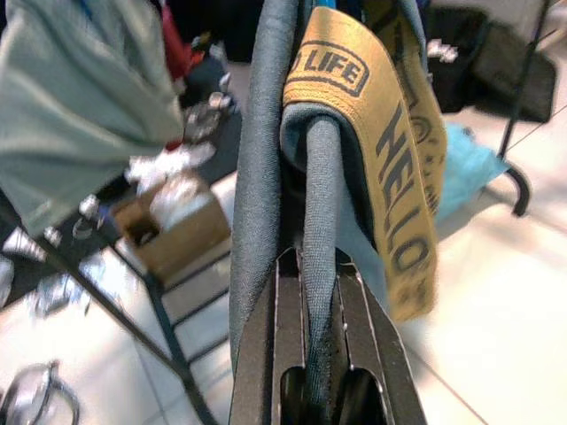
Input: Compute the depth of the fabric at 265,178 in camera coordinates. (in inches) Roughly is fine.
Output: The fabric at 265,178 sits about 4in away.
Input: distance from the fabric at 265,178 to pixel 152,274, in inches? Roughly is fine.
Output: Roughly 43in in a straight line.
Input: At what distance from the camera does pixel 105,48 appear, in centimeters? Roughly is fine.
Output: I'd say 36cm.
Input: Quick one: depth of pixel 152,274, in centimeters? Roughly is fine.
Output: Maybe 110cm.
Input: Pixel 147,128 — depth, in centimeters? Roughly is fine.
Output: It's about 41cm away.
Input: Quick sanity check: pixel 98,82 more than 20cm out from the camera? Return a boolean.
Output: True
